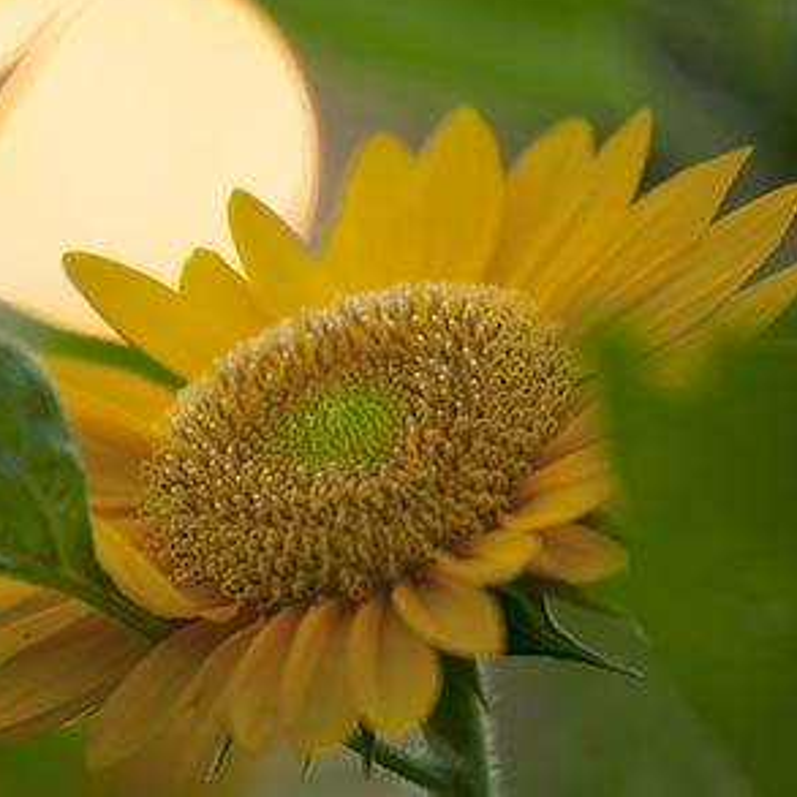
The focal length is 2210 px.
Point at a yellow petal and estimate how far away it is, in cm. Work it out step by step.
Position in the image: (594, 218)
Edges: (545, 311), (648, 112)
Size in pixels = √((648 - 545)² + (311 - 112)²) = 224 px
Real size ≈ 3.4 cm
Depth = focal length · real size / size in pixels = 2210 · 3.4 / 224 = 33.5 cm
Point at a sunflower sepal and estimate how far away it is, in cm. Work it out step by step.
Position in the image: (548, 629)
Edges: (496, 594), (643, 675)
Size in pixels = √((643 - 496)² + (675 - 594)²) = 168 px
Real size ≈ 2.4 cm
Depth = focal length · real size / size in pixels = 2210 · 2.4 / 168 = 31.6 cm
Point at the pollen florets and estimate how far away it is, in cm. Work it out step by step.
Position in the image: (354, 442)
Edges: (159, 539), (556, 344)
Size in pixels = √((556 - 159)² + (539 - 344)²) = 442 px
Real size ≈ 7.2 cm
Depth = focal length · real size / size in pixels = 2210 · 7.2 / 442 = 36.0 cm
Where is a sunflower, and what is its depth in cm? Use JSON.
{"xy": [365, 436], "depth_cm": 36.3}
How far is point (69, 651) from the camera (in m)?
0.322
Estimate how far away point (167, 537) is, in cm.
35.3
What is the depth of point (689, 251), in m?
0.322
